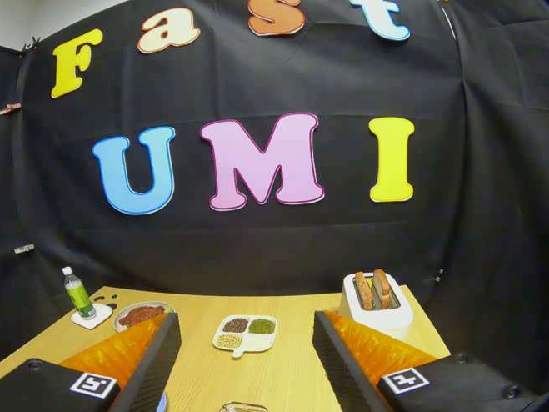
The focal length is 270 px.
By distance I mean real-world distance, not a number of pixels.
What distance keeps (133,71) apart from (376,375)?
1.04 metres

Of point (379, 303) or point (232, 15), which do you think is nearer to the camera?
point (379, 303)

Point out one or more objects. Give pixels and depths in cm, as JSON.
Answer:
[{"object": "green bottle", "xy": [78, 293], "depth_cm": 65.4}, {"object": "white toaster", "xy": [375, 302], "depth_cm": 49.0}, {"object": "wooden table", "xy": [291, 393], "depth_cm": 41.5}, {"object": "white divided dish", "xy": [246, 334], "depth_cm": 62.9}]

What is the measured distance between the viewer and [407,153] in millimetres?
782

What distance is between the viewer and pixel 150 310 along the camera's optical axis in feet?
2.39

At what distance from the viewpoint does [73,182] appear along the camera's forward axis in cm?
84.3

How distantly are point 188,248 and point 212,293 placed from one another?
0.698 feet

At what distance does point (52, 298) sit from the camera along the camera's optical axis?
0.90m

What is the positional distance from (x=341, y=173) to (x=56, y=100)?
45.22 inches

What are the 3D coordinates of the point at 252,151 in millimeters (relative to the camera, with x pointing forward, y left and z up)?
(797, 63, 187)

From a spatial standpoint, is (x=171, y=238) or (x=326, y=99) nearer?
(x=326, y=99)

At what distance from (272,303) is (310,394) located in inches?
16.34

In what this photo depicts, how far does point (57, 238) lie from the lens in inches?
35.60

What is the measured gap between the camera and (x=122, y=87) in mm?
755

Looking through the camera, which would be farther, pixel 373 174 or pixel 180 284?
pixel 180 284

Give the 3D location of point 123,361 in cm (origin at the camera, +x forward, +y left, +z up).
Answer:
(8.1, 5.9, -7.3)

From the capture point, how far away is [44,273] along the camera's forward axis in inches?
35.06

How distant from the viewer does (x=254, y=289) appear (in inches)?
35.71
